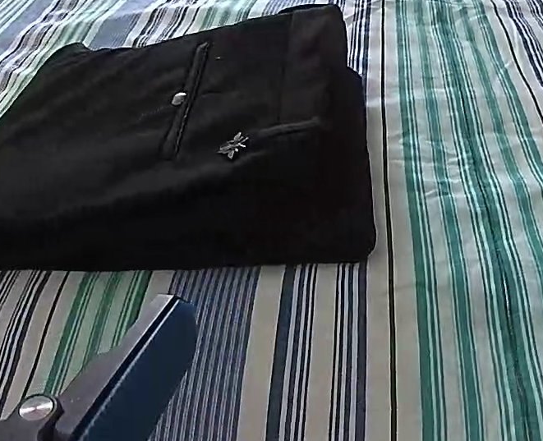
Could you estimate how far the point at (26, 243) is from the camera (inches)?
Answer:
12.2
Could you estimate how far the point at (455, 349) is from the camera (inches)?
Answer:
9.4
Could you estimate how far the point at (342, 284) is from the camera (inches)?
Answer:
10.9
Could you estimate how far the point at (386, 158) is from the camera (inches)?
Answer:
13.5
Could you estimate how far the point at (97, 335) is from the camera (inches)?
Answer:
11.1
Could you estimate how far the point at (67, 304) is from the camera (inches)?
Answer:
11.8
